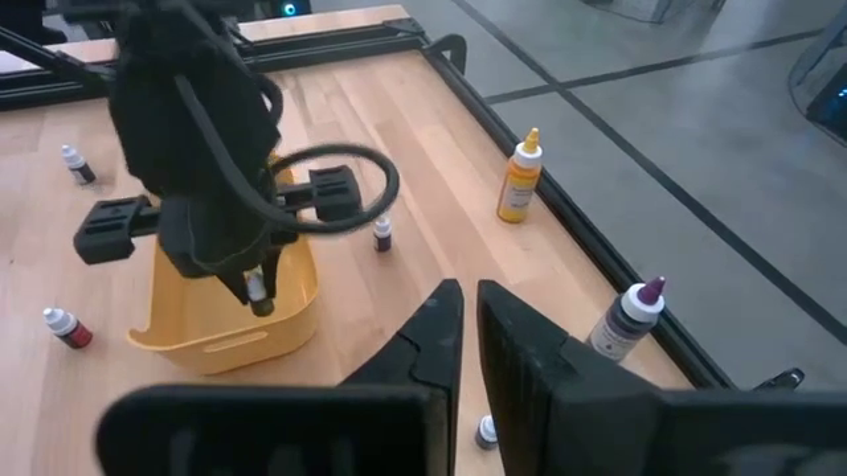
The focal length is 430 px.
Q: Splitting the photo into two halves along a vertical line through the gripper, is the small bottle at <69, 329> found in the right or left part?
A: Left.
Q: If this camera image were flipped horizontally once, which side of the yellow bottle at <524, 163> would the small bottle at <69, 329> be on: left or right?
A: Right.
